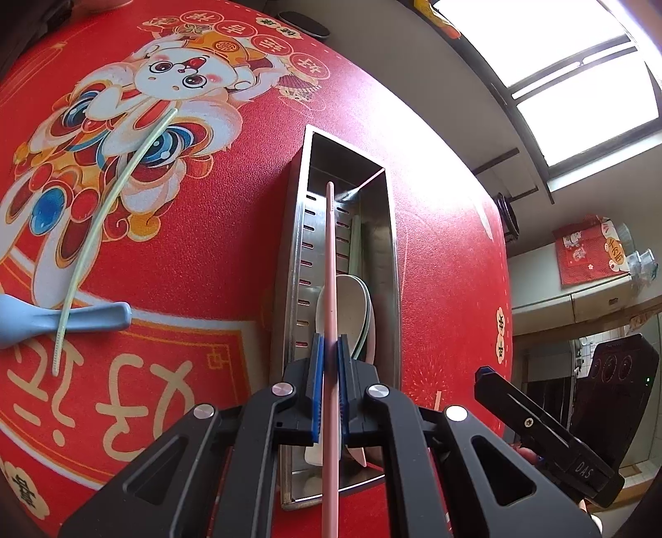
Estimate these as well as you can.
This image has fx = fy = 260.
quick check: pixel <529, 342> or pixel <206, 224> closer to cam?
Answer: pixel <206, 224>
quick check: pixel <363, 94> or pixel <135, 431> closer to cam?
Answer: pixel <135, 431>
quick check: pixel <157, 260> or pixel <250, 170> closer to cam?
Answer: pixel <157, 260>
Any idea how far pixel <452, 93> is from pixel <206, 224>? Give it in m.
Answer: 1.275 m
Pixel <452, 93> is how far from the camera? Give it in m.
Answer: 0.873 m
